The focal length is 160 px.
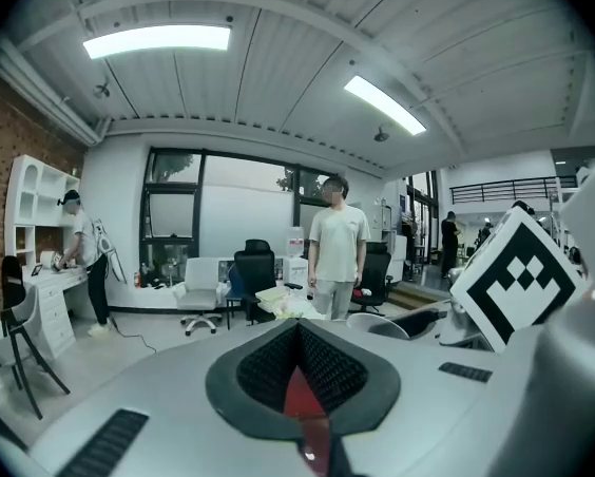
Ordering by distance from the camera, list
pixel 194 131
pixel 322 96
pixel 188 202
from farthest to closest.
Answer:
1. pixel 188 202
2. pixel 194 131
3. pixel 322 96

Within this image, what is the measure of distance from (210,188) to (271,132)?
4.382 feet

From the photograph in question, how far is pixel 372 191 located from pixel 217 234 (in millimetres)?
3275

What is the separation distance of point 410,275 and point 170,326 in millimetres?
4558

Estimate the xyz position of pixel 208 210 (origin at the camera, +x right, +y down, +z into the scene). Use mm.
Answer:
(-1409, -450, 2315)

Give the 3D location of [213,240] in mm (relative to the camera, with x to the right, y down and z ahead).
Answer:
(-1331, 21, 2359)

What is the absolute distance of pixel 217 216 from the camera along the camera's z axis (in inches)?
93.78

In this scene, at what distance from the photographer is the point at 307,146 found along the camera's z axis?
256.2cm

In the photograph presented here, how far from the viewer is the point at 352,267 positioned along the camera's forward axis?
54.02 inches

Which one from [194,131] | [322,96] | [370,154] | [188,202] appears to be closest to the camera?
[322,96]

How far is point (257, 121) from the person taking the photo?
2.048 meters

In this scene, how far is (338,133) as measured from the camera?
229.5cm

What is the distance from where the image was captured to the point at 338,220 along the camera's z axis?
135.5cm

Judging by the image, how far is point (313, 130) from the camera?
2.255 meters

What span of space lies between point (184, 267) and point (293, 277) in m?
1.756

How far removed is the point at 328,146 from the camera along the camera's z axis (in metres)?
2.696

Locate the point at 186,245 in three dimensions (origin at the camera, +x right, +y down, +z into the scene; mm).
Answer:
(-1753, 101, 2212)

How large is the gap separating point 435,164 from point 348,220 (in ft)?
8.868

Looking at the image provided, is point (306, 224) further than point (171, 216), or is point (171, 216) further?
point (306, 224)

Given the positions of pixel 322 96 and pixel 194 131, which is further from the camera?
pixel 194 131

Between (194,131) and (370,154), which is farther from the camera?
(370,154)

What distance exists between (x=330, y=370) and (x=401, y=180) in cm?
500.7

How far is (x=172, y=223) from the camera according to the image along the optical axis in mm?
2120
